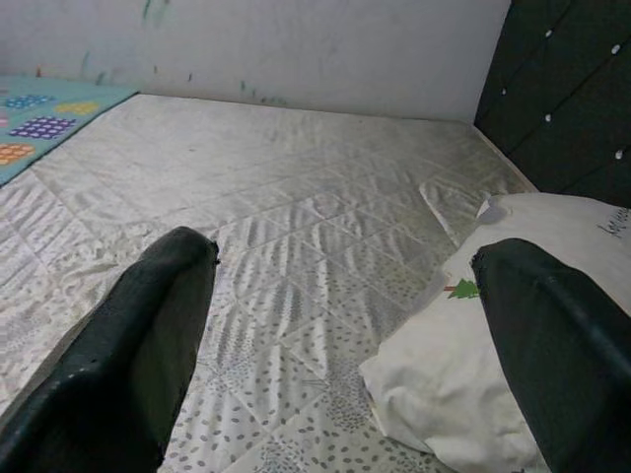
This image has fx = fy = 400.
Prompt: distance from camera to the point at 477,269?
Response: The point at 477,269 sits about 10.5 cm away.

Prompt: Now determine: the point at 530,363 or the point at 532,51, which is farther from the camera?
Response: Probably the point at 532,51.

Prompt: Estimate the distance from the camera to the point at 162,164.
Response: Close to 95.3 cm.

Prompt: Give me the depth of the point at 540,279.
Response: Maybe 7.7 cm.

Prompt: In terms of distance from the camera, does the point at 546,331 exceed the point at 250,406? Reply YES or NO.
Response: NO

